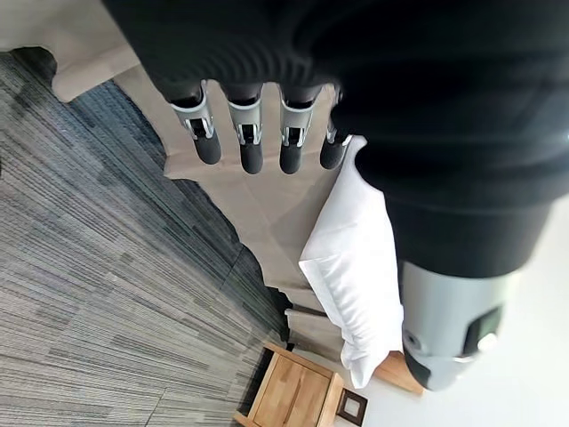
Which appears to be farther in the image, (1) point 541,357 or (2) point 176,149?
(1) point 541,357

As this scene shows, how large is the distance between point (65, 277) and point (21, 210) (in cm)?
17.3

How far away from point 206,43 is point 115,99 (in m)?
0.758

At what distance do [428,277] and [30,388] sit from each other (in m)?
0.897

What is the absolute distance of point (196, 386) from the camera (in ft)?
3.671

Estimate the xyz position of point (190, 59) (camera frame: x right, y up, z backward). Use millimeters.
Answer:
(-24, 41, -68)

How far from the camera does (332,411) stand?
1.443 meters

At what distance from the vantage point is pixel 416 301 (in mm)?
84

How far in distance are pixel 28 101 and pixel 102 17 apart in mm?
332

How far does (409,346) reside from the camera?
10.9 cm

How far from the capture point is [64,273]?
2.091 ft

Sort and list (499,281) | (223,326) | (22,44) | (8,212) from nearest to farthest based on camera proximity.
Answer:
(499,281) → (22,44) → (8,212) → (223,326)

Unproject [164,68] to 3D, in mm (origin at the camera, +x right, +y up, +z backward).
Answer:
(-33, 42, -73)

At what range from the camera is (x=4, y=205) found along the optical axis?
52.6 centimetres

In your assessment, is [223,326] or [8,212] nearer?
[8,212]

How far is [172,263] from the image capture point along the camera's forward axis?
2.937 feet

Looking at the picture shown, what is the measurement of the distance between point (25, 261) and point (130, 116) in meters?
0.396

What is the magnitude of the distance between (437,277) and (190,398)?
1.304 meters

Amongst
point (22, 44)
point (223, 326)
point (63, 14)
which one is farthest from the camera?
point (223, 326)

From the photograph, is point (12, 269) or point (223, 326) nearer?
point (12, 269)

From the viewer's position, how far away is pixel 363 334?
95.0 centimetres

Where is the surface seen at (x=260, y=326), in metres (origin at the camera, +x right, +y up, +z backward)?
(-0.158, -0.517, -1.480)

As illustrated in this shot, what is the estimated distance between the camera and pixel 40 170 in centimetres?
56.3
